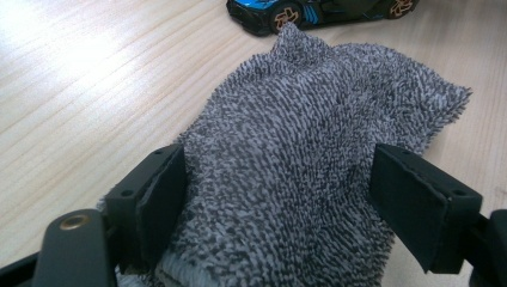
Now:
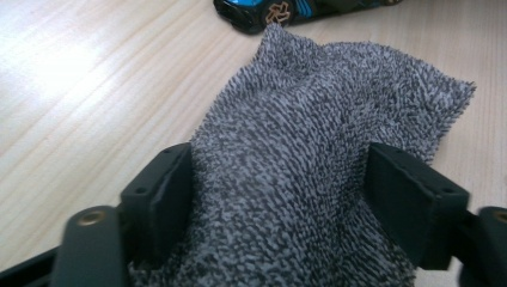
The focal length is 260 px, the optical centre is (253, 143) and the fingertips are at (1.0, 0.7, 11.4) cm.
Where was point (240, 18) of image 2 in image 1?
[250, 20]
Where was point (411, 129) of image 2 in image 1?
[404, 126]
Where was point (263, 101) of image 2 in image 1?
[266, 81]
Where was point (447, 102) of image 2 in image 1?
[441, 103]
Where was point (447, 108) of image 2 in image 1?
[440, 109]
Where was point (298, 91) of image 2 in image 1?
[299, 75]
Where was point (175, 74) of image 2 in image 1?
[193, 61]
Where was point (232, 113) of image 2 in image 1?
[238, 89]
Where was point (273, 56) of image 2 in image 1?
[284, 50]
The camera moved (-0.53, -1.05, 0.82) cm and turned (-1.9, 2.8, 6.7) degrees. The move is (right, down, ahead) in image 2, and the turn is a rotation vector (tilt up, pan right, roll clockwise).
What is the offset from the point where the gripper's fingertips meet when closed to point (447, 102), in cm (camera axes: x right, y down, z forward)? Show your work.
Match in image 1: (441, 103)
Lens distortion: small
With the camera's turn undone = (441, 103) rotated by (1.9, -2.8, -6.7) degrees = (417, 75)
Parallax in x = 417 - 447 = -30 px
Pixels from centre = 417 - 253 = 164 px
Depth = (focal length * move right - pixels from centre * move ahead) / parallax = (260 * (-0.53) - 164 * 0.82) / (-30) = (-137.8 - 134.48) / (-30) = -272.28 / (-30) = 9.1 cm
Right of the camera = (x - centre x) * depth / focal length = (447 - 253) * 9.1 / 260 = 6.8 cm
Down from the camera = (y - centre y) * depth / focal length = (102 - 143) * 9.1 / 260 = -1.4 cm
Offset = (right, down, depth) - fingertips = (6.8, -1.4, 9.1) - (1.0, 0.7, 11.4) = (5.8, -2.1, -2.3) cm
Would closing now pinch that exact spot? no
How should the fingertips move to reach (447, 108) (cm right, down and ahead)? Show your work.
Match in image 1: (440, 109)
Lens distortion: small
With the camera's turn undone = (440, 109) rotated by (1.9, -2.8, -6.7) degrees = (417, 81)
Parallax in x = 417 - 447 = -30 px
Pixels from centre = 417 - 253 = 164 px
Depth = (focal length * move right - pixels from centre * move ahead) / parallax = (260 * (-0.53) - 164 * 0.82) / (-30) = (-137.8 - 134.48) / (-30) = -272.28 / (-30) = 9.1 cm
Right of the camera = (x - centre x) * depth / focal length = (447 - 253) * 9.1 / 260 = 6.8 cm
Down from the camera = (y - centre y) * depth / focal length = (108 - 143) * 9.1 / 260 = -1.2 cm
Offset = (right, down, depth) - fingertips = (6.8, -1.2, 9.1) - (1.0, 0.7, 11.4) = (5.8, -1.9, -2.3) cm
Would closing now pinch that exact spot? no
